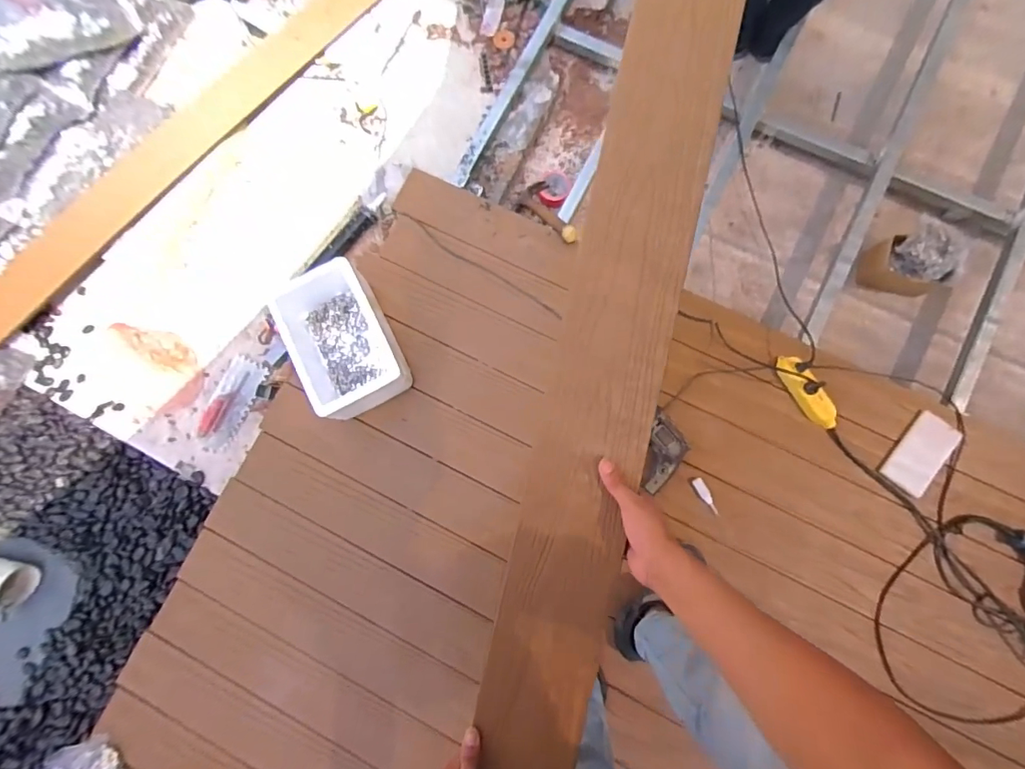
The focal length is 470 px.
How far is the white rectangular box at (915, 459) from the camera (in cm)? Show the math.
Edges: (944, 420), (897, 486)
True size across the view ~ 20.0 cm
Size in pixels = sqrt((944 - 897)**2 + (486 - 420)**2) = 81 px
Distance from the camera = focal length * true size / size in pixels = 470 * 20.0 / 81 = 116.0 cm
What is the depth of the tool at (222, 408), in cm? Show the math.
Edges: (241, 372), (205, 437)
True size across the view ~ 22.2 cm
Size in pixels = sqrt((241 - 205)**2 + (437 - 372)**2) = 74 px
Distance from the camera = focal length * true size / size in pixels = 470 * 22.2 / 74 = 141.0 cm
